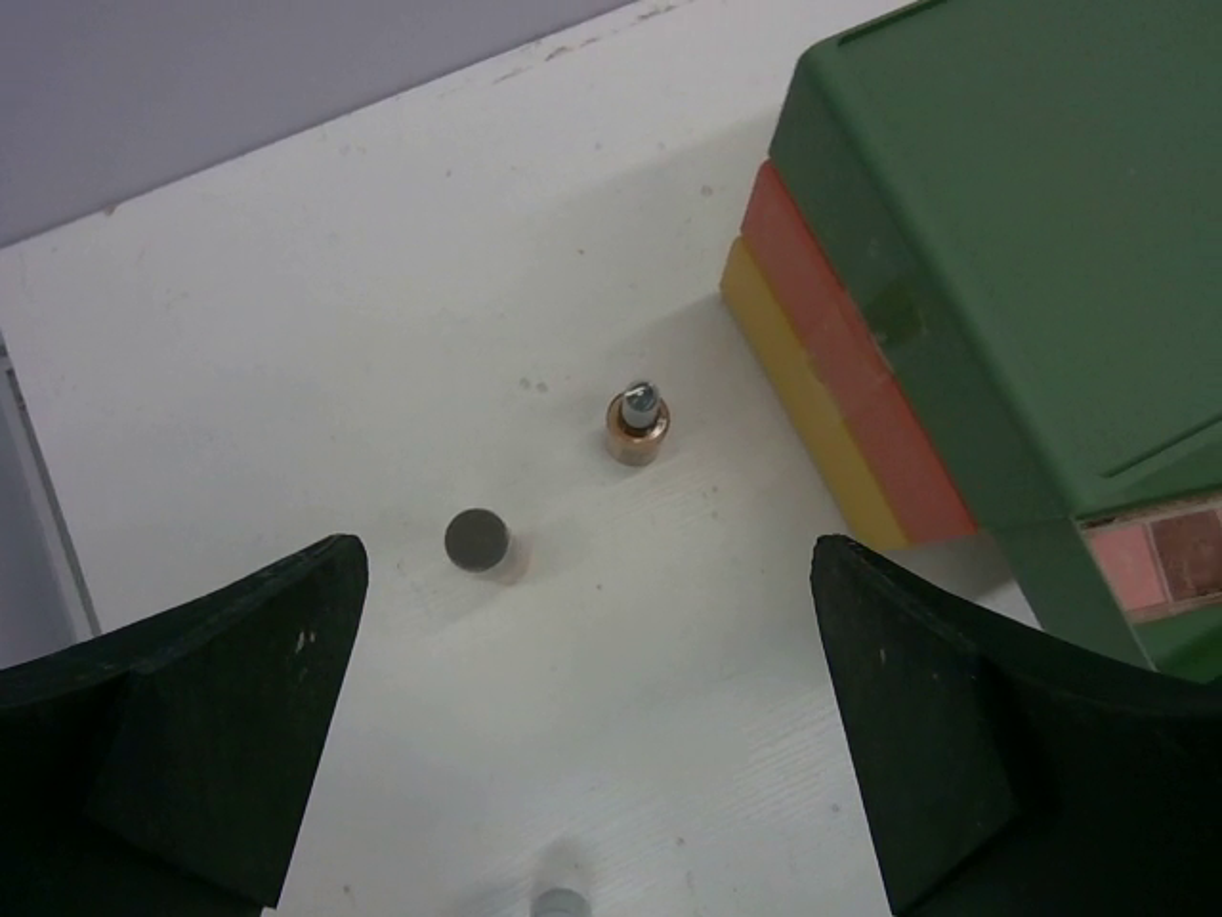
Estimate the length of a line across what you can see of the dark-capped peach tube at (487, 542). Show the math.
Actual size ≈ 2.8 cm
Endpoints: (473, 572), (501, 517)
Apparent size = √((501 - 473)² + (572 - 517)²) = 62 px
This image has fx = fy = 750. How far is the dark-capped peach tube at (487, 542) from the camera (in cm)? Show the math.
Depth = focal length · actual size / apparent size = 750 · 2.8 / 62 = 33.9 cm
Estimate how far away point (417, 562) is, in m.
0.459
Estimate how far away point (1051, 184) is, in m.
0.273
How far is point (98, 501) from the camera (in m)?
0.464
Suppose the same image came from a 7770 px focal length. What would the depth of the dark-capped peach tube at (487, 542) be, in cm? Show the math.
Depth = focal length · actual size / apparent size = 7770 · 2.8 / 62 = 350.9 cm
